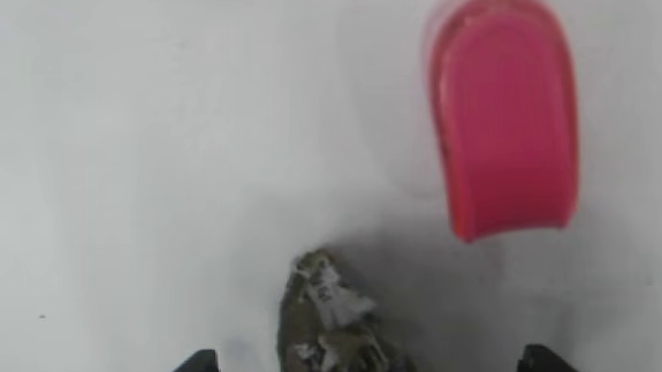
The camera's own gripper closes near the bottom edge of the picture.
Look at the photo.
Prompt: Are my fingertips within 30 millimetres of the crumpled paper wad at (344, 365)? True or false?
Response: true

